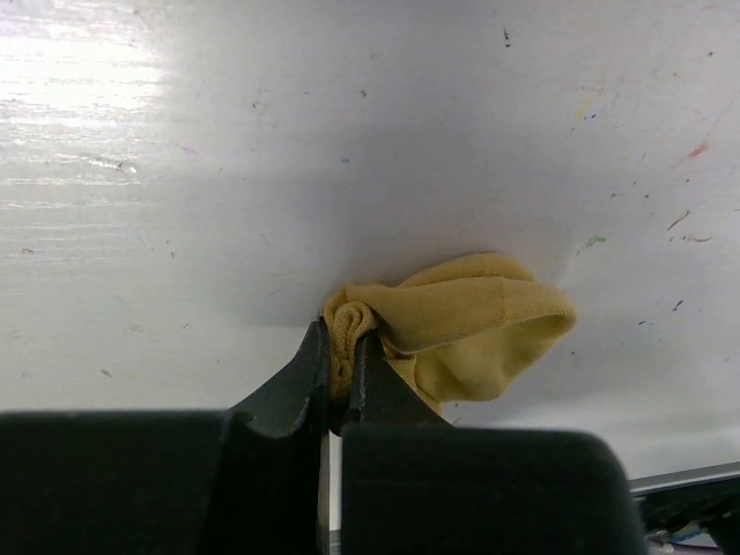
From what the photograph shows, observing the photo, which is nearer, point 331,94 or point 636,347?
point 331,94

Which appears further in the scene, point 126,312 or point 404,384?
point 126,312

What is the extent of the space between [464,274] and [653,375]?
15.1 centimetres

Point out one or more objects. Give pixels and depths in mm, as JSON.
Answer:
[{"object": "mustard-yellow fabric ankle sock", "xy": [474, 324], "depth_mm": 132}]

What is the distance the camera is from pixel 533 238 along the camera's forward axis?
0.148 m

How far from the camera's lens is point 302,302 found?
0.479 ft

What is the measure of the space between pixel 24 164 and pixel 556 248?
0.496ft

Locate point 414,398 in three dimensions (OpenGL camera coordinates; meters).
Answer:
(0.009, -0.023, -0.088)

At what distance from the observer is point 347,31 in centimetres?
9.7

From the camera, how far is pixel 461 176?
0.415 ft

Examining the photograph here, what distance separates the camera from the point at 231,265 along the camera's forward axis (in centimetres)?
13.1

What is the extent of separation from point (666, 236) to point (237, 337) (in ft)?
0.506

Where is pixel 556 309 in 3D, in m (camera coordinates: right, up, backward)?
(0.056, -0.009, -0.135)

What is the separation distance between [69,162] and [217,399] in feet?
0.326

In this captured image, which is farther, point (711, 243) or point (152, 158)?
point (711, 243)

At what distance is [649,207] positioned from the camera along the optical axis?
5.87 inches

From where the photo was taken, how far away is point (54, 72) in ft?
0.298

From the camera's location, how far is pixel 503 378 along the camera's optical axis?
0.164 m
